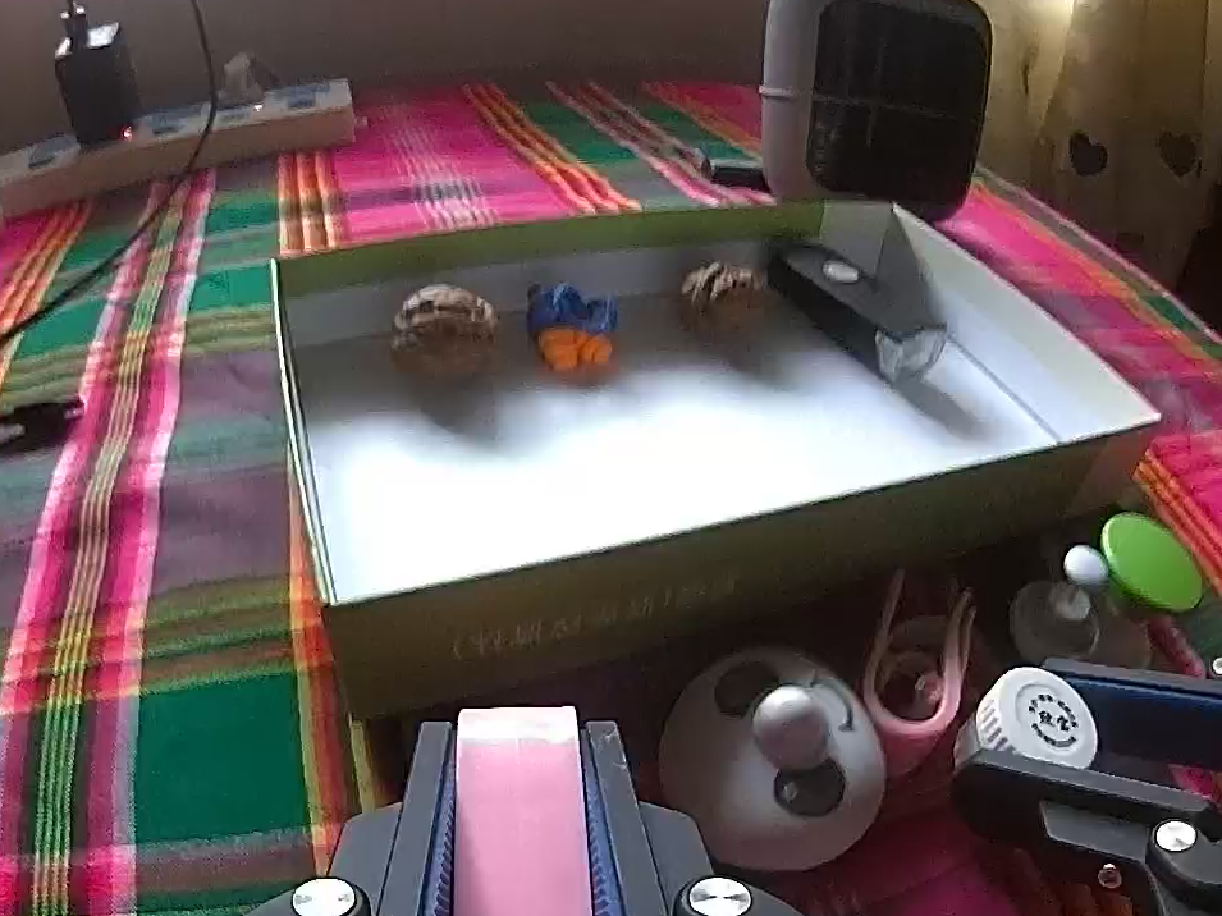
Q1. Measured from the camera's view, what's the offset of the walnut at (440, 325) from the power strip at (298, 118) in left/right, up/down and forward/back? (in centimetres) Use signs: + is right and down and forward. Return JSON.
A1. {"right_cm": 10, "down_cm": 18, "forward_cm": -18}

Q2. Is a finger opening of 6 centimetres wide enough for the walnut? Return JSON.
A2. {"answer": true}

